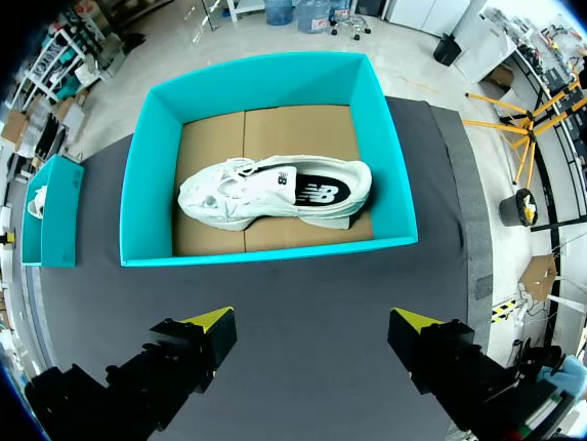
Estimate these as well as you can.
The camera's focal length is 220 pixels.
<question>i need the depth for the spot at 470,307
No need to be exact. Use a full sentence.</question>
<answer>The spot at 470,307 lies at roughly 0.31 m from the camera.</answer>
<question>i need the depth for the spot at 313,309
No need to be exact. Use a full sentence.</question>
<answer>The spot at 313,309 lies at roughly 0.33 m from the camera.</answer>
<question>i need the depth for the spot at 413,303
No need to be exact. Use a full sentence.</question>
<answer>The spot at 413,303 lies at roughly 0.32 m from the camera.</answer>
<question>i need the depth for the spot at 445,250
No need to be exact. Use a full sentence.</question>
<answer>The spot at 445,250 lies at roughly 0.33 m from the camera.</answer>
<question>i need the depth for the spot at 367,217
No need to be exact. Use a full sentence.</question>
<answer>The spot at 367,217 lies at roughly 0.34 m from the camera.</answer>
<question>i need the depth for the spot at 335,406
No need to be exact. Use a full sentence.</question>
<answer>The spot at 335,406 lies at roughly 0.29 m from the camera.</answer>
